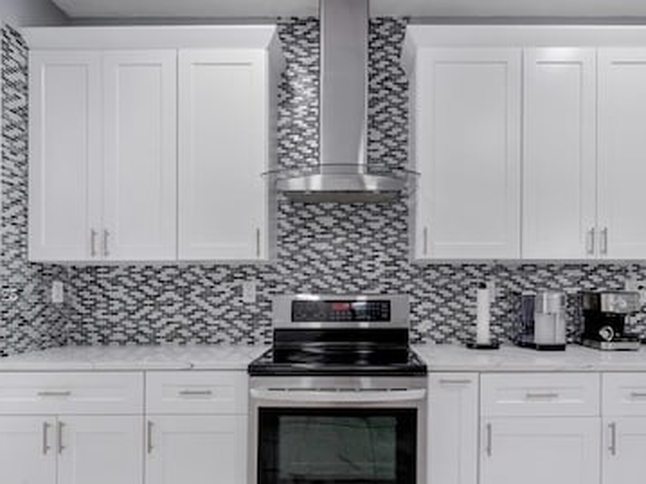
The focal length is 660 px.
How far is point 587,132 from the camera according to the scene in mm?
3144

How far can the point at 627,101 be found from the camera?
3139mm

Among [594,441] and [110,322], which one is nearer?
[594,441]

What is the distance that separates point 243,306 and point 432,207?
1.16 m

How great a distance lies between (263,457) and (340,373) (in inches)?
18.8

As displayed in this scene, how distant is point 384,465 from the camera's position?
2657mm

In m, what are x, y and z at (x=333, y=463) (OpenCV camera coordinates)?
(0.05, 0.92, 2.66)

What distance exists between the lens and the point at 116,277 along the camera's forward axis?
3623 mm

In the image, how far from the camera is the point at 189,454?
2769mm

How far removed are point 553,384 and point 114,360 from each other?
75.2 inches

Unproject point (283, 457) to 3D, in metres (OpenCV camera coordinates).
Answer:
(-0.16, 0.90, 2.68)

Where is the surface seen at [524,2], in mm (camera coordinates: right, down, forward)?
(1049, -1233, 3460)

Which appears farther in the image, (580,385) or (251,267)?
(251,267)

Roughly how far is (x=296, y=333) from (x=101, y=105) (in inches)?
56.7

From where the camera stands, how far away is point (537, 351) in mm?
3089

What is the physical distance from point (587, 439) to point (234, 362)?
155 cm

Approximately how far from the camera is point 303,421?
2.68 metres

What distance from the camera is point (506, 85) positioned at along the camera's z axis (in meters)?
3.18

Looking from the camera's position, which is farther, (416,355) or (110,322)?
(110,322)

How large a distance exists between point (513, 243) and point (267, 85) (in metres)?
1.41

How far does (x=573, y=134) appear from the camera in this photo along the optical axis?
3.15 metres
